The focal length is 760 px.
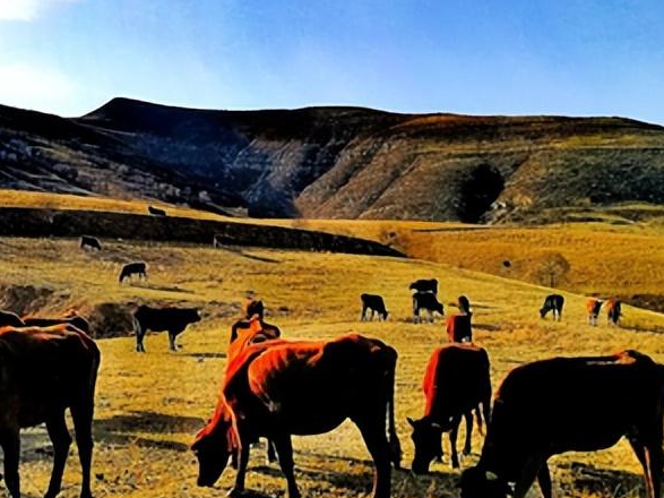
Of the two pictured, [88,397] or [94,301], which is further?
[94,301]

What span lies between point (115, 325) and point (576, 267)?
4236 cm

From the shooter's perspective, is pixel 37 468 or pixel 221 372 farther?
pixel 221 372

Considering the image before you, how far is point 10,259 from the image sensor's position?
143ft

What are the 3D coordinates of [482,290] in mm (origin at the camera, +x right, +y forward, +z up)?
(9239, 48611, -2570)

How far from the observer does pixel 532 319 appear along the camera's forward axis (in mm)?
35978

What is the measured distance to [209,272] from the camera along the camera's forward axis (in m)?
47.8

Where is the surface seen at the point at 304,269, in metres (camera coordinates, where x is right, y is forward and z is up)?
(-1.89, 51.54, -1.42)

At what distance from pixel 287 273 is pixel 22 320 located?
3108 centimetres

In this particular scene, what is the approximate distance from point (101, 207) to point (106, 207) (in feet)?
4.21

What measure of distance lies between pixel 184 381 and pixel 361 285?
2632cm

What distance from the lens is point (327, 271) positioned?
51682mm

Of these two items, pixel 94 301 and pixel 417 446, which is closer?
pixel 417 446

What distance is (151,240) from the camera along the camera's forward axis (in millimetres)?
58473

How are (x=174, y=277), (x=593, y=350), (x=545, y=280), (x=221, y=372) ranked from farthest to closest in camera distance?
(x=545, y=280) → (x=174, y=277) → (x=593, y=350) → (x=221, y=372)

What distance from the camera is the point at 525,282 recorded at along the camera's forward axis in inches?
2400

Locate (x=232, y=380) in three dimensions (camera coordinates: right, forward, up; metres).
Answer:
(-1.56, 11.80, -2.07)

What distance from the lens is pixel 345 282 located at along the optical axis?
4782 cm

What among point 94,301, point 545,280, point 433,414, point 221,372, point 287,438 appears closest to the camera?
point 287,438

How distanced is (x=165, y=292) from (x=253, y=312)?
9543mm

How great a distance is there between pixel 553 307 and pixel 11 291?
26810mm

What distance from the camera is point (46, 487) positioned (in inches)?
455

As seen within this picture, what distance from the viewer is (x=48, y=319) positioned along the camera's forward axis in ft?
63.5
